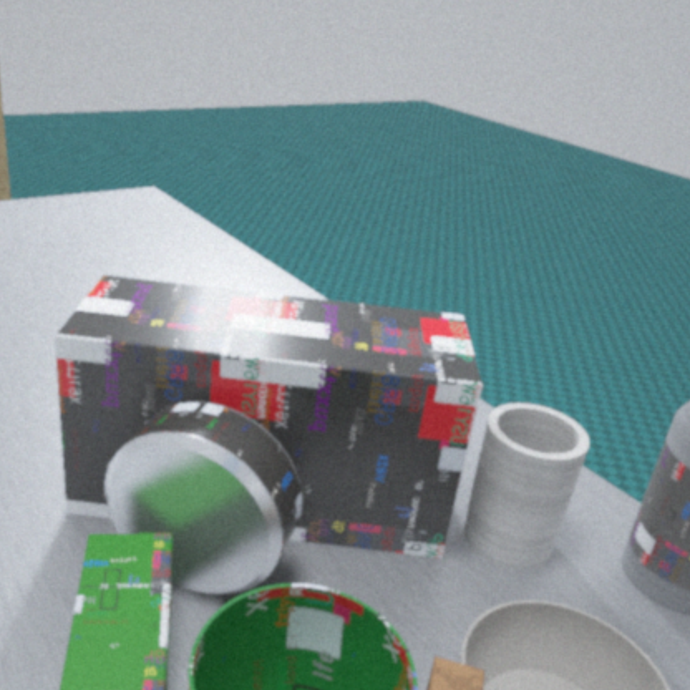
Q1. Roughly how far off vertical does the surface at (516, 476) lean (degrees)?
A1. 0

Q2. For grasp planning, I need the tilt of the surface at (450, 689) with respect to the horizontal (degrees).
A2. 0

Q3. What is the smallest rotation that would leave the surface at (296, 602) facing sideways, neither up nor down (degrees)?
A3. 3

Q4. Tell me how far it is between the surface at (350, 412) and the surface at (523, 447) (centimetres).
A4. 10.9

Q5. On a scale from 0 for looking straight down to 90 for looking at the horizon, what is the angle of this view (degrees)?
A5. 63

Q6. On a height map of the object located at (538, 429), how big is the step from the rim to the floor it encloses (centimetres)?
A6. 6.5

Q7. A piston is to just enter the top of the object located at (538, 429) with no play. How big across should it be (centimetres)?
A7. 4.0

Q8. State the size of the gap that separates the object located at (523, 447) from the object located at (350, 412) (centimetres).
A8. 1.3

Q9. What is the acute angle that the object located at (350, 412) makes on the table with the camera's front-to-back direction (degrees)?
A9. 88

